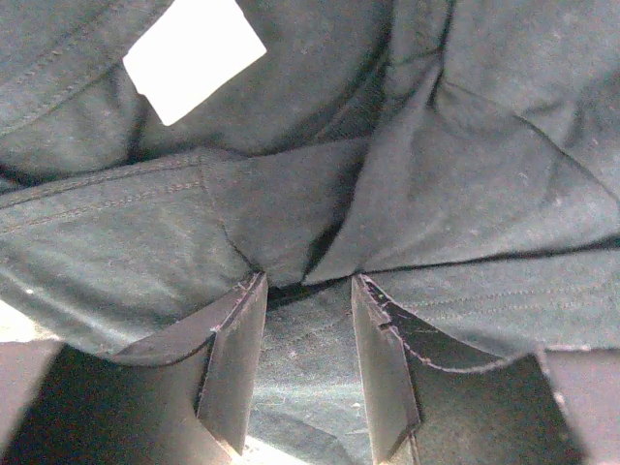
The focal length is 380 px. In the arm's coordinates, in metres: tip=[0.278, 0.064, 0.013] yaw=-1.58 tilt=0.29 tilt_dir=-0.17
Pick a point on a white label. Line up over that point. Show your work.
White label: at (203, 41)
Where the gripper would land: (306, 285)
Gap right in the picture ≈ -0.029 m
Gap up in the picture ≈ 0.087 m
Picture right, in the arm's axes = (cos(yaw), sin(yaw)) = (cos(-1.58), sin(-1.58)) = (-0.009, -1.000)
Picture up, in the arm's axes = (-sin(yaw), cos(yaw)) = (1.000, -0.009)
Move = gap right × picture right + gap up × picture up = -0.029 × (-0.009, -1.000) + 0.087 × (1.000, -0.009) = (0.087, 0.028) m
Goal = tip + move = (0.278, 0.064) + (0.087, 0.028) = (0.365, 0.092) m
Distance to move = √(0.087² + 0.028²) = 0.091 m
Lined up to begin with (within 0.02 m)? 0.091 ≥ 0.02, so no
